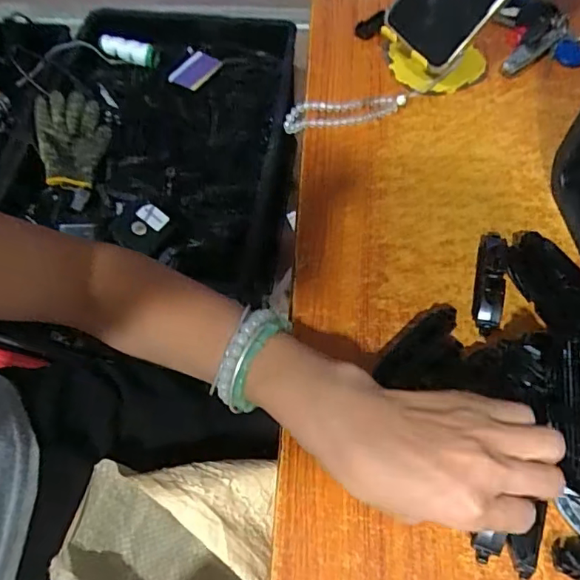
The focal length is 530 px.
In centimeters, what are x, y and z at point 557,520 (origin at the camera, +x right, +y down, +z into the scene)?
(15.9, 13.7, 31.4)

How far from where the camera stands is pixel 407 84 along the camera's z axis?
0.501m

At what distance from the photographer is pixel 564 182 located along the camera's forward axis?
0.411m

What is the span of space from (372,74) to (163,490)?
41.0 cm

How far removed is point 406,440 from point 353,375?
4.5cm

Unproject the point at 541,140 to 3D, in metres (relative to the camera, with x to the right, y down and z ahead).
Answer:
(0.222, -0.132, 0.465)

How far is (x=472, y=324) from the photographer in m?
0.379

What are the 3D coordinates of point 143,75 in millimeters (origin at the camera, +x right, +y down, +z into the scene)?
(-282, -411, 1013)

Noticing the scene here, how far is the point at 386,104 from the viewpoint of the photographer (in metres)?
0.477

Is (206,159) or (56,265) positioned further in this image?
(206,159)

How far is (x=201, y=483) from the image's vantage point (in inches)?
14.80

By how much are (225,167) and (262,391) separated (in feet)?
2.193

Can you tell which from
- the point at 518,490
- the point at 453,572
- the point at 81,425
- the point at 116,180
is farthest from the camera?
the point at 116,180

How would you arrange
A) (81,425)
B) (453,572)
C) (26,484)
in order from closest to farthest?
(453,572)
(26,484)
(81,425)

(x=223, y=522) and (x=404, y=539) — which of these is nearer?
(x=404, y=539)

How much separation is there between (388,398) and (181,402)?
242 millimetres

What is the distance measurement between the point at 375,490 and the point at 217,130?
81.4 centimetres

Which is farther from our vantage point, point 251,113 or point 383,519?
point 251,113

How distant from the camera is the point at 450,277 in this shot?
0.399 metres

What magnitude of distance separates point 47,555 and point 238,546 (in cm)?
12.6

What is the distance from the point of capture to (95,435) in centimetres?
41.5

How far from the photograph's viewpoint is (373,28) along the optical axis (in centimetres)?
51.9

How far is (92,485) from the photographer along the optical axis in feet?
1.253
